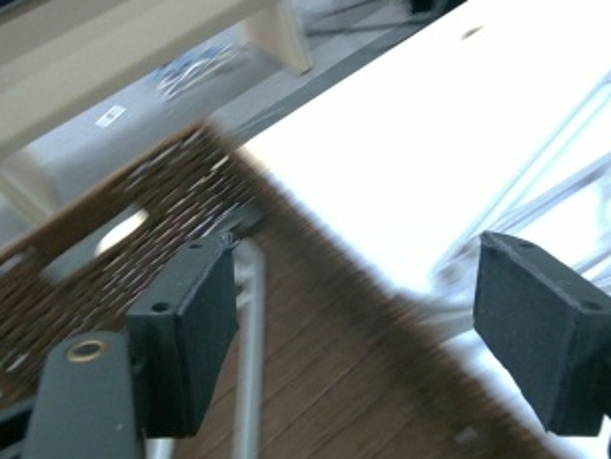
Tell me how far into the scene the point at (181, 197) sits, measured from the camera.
Depth: 375 millimetres.
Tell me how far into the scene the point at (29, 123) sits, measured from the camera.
Depth: 1428 millimetres.
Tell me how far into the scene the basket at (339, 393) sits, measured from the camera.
Depth: 298 millimetres.
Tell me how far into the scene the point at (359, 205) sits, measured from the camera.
Depth: 410 millimetres.
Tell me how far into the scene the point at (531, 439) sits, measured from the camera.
Depth: 154 millimetres.
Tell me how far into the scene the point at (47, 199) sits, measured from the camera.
Depth: 1729 millimetres.
